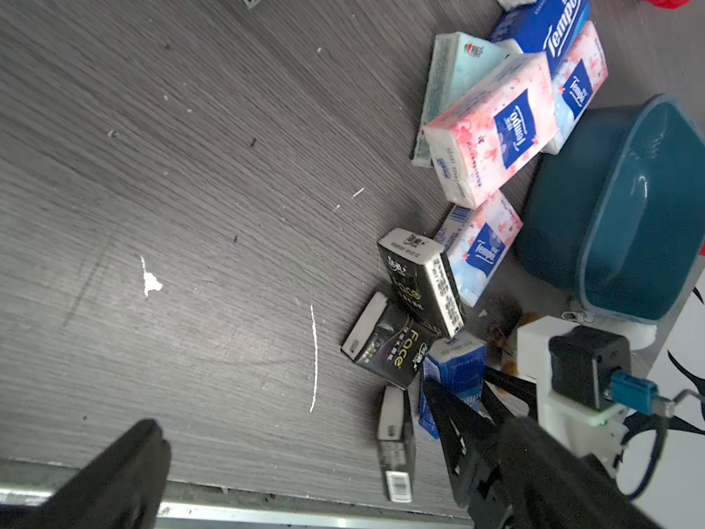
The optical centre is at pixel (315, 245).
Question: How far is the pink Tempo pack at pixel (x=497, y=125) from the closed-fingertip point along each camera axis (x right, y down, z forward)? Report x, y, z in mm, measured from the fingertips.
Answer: (92, -107, 96)

